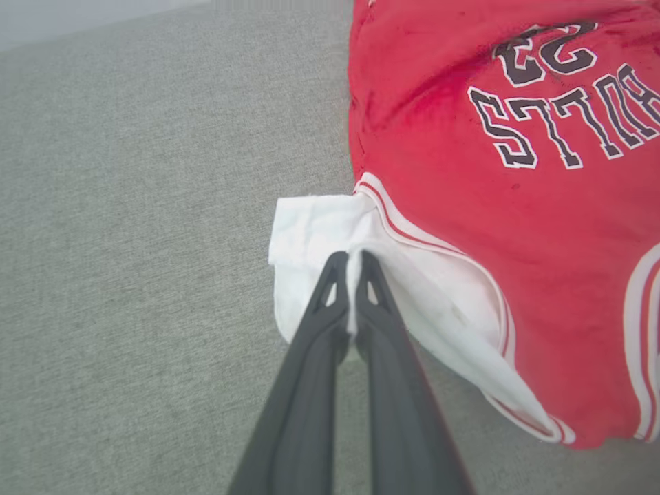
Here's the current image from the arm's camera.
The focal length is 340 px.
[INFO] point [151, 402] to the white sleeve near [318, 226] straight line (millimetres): 115
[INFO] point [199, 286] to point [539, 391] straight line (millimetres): 178
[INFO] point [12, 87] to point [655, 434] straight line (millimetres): 507
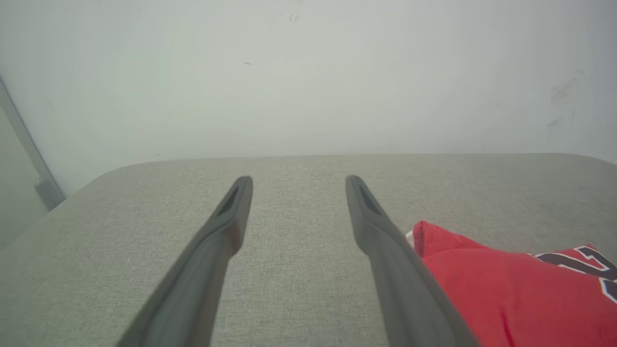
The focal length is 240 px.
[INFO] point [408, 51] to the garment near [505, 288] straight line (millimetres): 527
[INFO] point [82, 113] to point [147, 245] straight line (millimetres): 553
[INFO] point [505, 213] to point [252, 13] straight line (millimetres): 577
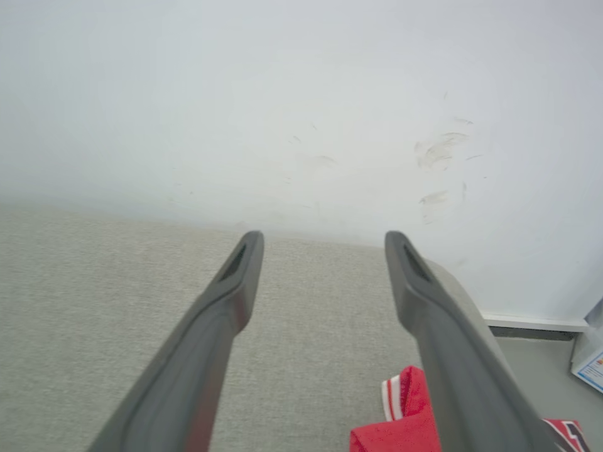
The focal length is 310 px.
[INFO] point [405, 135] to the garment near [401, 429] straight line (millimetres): 416
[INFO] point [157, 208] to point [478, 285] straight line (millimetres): 695
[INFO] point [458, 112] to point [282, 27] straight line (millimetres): 293
